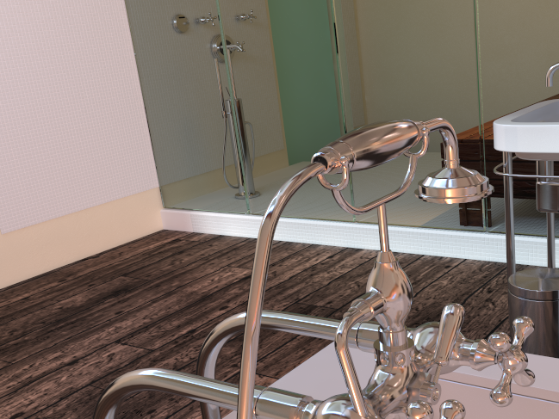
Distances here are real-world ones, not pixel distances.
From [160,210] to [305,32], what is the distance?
4.98 feet

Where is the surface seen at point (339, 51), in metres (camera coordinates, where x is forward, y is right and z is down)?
(3.58, 0.28, -0.74)

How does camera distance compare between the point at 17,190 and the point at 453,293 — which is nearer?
the point at 453,293

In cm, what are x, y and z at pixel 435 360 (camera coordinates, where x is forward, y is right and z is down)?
(62, 13, 13)

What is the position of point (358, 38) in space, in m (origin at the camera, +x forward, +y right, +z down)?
(3.50, 0.36, -0.78)

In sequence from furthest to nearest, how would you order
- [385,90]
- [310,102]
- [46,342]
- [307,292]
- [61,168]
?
[61,168]
[310,102]
[385,90]
[307,292]
[46,342]

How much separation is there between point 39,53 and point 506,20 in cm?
227

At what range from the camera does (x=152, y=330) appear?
3.02 meters

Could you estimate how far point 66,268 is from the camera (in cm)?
403

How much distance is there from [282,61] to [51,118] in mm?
1222

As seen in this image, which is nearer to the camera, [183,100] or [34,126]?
[34,126]

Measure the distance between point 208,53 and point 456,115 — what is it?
143 cm

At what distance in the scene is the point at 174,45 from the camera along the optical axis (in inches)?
165

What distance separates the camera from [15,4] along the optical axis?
3793mm

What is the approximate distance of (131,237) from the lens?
444 cm

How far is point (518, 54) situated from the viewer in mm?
3082

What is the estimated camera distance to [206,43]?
4.05 m

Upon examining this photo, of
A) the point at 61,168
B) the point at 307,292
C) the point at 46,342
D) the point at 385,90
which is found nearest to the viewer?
the point at 46,342

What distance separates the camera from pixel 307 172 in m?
0.51

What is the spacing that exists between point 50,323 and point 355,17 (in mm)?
1896

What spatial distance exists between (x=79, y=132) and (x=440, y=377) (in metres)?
3.45

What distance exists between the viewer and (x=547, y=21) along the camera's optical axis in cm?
298

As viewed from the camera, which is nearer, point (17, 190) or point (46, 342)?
point (46, 342)
